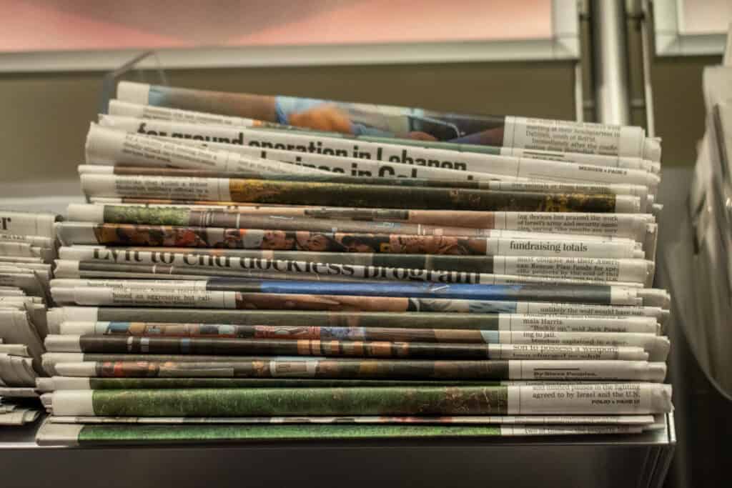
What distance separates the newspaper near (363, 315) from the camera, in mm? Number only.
519

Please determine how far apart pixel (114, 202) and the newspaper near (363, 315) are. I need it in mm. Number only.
138

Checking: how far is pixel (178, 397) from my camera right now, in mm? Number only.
510

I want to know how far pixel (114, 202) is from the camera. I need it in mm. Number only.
549

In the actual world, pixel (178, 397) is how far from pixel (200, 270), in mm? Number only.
63

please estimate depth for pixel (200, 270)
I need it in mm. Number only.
534

